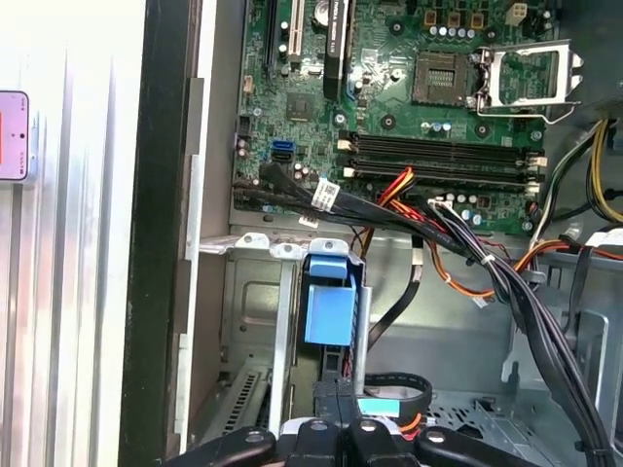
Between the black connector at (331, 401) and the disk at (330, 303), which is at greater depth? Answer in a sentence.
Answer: As for the black connector at (331, 401) and the disk at (330, 303), the farther away is the disk.
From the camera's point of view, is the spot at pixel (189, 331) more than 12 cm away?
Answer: yep
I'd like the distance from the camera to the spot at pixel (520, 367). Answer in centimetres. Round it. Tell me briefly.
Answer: The depth of the spot at pixel (520, 367) is 27 cm.
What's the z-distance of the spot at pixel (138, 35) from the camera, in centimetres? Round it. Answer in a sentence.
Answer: The spot at pixel (138, 35) has a depth from the camera of 32 cm.
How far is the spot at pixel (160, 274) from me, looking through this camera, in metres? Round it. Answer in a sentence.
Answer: Seen from the camera, the spot at pixel (160, 274) lies at a depth of 0.16 m.
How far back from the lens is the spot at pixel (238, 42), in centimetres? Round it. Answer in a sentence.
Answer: The z-distance from the camera to the spot at pixel (238, 42) is 30 cm.
